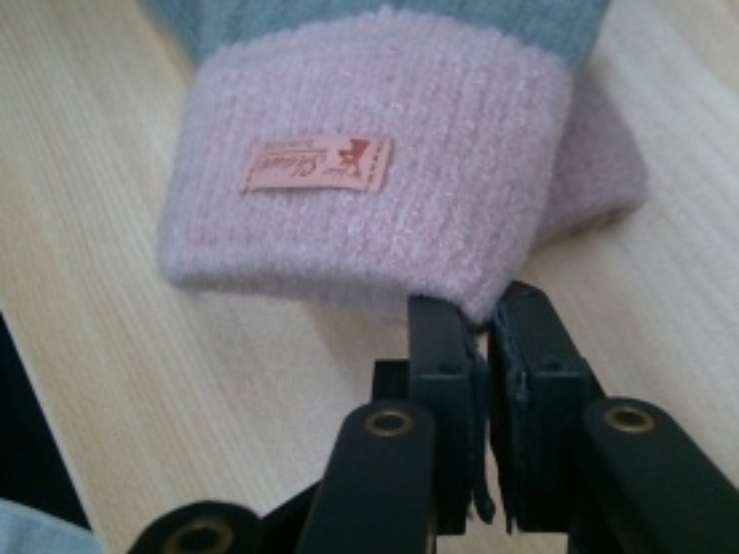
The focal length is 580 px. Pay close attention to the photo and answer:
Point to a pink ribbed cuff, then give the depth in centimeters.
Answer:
(373,167), 12.1 centimeters

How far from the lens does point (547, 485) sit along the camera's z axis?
7.4 cm

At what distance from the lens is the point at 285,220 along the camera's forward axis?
0.124 m

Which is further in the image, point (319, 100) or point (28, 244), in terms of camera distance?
point (28, 244)

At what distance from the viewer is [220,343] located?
0.168 meters

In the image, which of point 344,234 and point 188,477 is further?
point 188,477

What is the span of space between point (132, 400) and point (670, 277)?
0.497 feet

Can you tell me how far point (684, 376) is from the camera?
0.139m

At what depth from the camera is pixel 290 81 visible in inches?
5.19

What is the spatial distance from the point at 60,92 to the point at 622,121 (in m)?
0.174

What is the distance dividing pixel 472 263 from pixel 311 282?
0.039m

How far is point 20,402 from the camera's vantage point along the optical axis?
198 mm

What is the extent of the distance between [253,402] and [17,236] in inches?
3.70

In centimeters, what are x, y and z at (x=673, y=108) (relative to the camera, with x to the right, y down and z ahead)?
(8.3, -4.6, 15.2)

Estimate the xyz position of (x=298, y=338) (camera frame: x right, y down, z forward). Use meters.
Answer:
(-0.019, 0.017, 0.163)

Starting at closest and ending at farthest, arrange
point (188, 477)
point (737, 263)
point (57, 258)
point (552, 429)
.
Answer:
point (552, 429)
point (737, 263)
point (188, 477)
point (57, 258)

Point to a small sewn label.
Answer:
(317,164)

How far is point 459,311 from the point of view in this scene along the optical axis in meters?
0.094

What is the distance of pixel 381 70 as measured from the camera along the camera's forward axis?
5.03 inches
